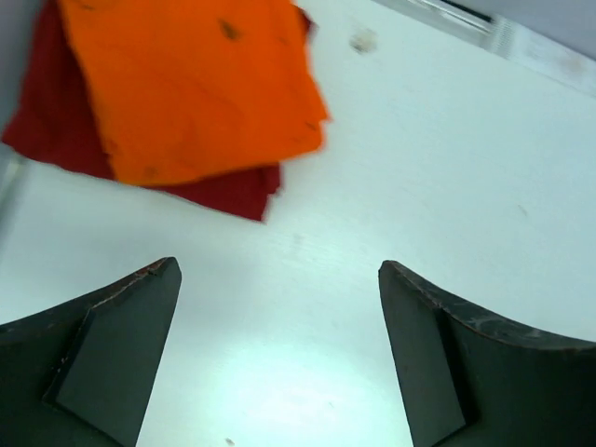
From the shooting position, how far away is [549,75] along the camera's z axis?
45.2cm

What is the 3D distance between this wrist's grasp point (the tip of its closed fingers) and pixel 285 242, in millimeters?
225

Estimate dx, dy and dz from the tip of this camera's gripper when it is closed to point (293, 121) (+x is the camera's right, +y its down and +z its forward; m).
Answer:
(0.008, -0.112, 0.182)

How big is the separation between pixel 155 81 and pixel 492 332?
0.311 metres

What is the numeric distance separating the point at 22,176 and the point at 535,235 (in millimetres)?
549

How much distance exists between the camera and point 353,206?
390mm

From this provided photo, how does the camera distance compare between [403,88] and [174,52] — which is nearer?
[174,52]

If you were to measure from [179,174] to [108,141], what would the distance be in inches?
2.36

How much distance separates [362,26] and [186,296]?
1.138ft

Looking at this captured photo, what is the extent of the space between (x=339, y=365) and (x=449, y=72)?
0.353m

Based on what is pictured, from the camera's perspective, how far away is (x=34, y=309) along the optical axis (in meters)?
0.329

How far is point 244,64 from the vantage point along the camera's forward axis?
319mm

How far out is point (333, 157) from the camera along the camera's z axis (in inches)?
15.31

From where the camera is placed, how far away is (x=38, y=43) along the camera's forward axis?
31.2cm

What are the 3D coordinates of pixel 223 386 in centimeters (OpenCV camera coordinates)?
(-6.6, 15.5, 35.5)

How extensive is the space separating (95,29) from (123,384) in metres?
0.307

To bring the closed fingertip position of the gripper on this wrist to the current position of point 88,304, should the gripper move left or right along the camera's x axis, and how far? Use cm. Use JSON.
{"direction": "left", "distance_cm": 4.8}

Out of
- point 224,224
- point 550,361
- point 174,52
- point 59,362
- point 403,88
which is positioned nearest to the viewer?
point 550,361

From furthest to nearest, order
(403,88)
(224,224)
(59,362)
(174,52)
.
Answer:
(403,88) > (224,224) > (174,52) > (59,362)

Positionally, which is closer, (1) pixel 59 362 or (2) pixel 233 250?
(1) pixel 59 362

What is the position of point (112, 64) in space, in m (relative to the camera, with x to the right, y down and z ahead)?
(-0.147, -0.133, 0.297)

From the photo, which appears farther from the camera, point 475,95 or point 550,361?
point 475,95

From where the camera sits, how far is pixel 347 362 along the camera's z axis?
380mm

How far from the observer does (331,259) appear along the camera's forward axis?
0.383 meters

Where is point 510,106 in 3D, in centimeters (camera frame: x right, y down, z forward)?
(26.4, -14.5, 43.5)

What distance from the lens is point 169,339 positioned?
34.9 cm

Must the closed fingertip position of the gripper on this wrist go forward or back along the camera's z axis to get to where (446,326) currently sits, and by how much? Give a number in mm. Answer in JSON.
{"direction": "back", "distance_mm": 64}
